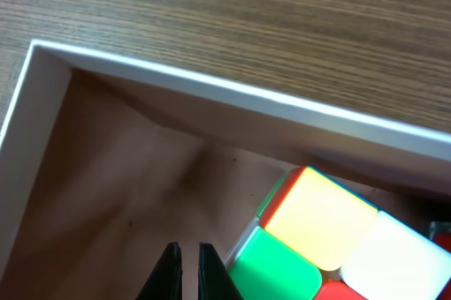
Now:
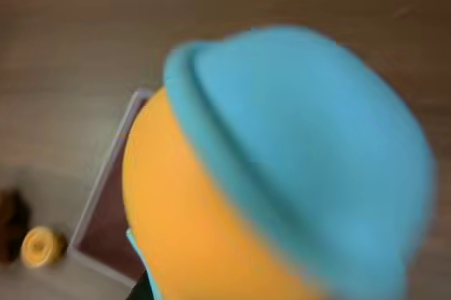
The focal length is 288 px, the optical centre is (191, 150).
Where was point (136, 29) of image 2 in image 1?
out of view
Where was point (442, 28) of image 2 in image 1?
out of view
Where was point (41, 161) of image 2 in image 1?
out of view
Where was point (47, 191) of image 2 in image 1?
out of view
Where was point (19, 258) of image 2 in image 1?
out of view
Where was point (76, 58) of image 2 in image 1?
out of view
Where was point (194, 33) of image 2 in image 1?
out of view
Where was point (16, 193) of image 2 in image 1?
out of view
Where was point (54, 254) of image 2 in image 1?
out of view
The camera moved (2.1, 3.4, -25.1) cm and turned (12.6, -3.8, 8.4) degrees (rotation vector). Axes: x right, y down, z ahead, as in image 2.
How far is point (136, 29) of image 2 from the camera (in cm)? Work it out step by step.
Same point in image 1: out of view, so can't triangulate
Depth by eye ≈ 49.4 cm
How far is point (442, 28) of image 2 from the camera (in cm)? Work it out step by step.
Same point in image 1: out of view, so can't triangulate
Depth by eye ≈ 35.3 cm
